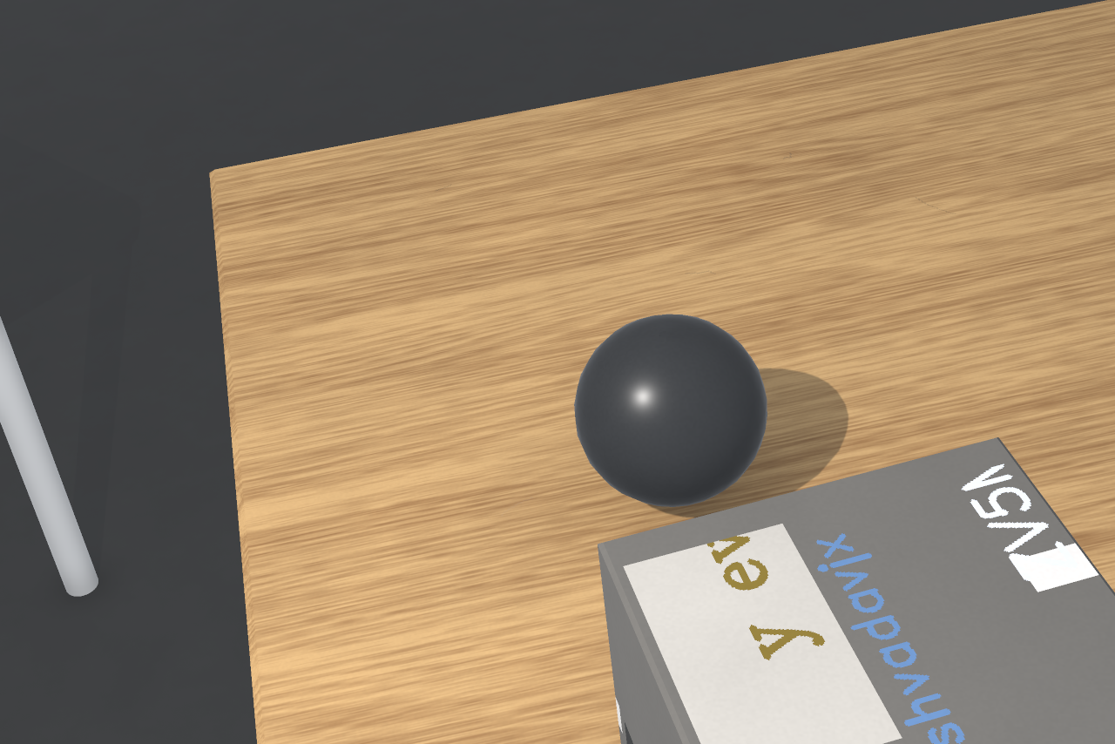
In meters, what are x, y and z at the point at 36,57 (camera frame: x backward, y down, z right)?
(-2.280, -0.409, -0.679)

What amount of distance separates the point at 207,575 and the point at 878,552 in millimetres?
1277

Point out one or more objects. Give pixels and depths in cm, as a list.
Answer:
- ball (671, 409): 36.9 cm

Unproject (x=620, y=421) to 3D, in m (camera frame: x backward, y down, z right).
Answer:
(-0.372, 0.010, 0.013)

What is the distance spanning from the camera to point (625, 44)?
2.15m

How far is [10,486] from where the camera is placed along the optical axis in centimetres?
161.2

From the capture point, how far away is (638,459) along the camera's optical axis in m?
0.37

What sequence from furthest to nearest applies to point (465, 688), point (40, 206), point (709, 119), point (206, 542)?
point (40, 206) → point (206, 542) → point (709, 119) → point (465, 688)

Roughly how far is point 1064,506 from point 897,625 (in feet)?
0.45

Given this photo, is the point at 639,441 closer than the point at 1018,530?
No

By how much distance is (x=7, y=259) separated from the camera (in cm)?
191.2

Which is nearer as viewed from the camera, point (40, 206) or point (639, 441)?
point (639, 441)

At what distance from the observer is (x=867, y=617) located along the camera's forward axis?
10.41 inches

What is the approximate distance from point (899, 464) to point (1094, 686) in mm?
53

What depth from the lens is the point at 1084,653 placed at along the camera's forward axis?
0.836 feet

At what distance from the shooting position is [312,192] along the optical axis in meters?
0.52

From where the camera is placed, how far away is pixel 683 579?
274 mm

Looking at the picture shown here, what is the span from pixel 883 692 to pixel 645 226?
0.25 m
